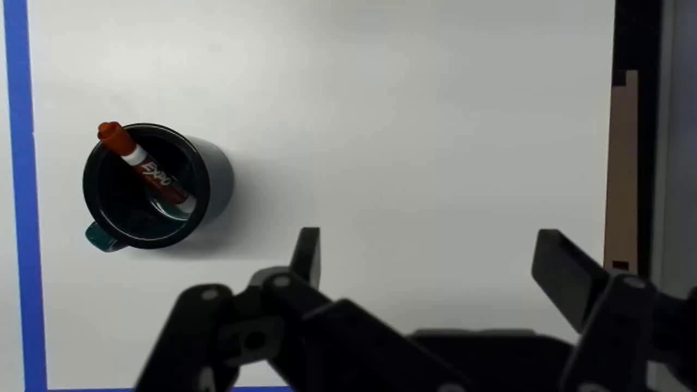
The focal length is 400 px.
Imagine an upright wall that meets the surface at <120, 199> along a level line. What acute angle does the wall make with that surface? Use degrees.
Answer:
2 degrees
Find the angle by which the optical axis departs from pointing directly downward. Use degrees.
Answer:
4 degrees
